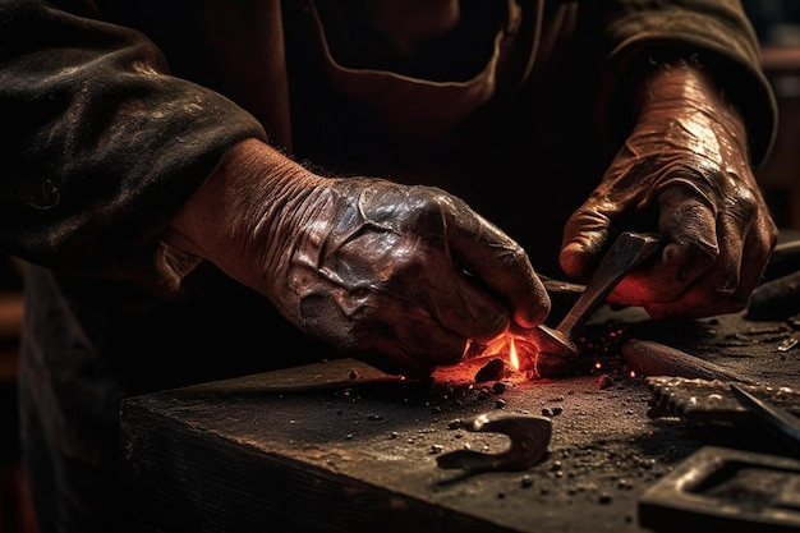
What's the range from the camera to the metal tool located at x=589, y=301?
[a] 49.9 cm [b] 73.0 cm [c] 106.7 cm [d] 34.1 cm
b

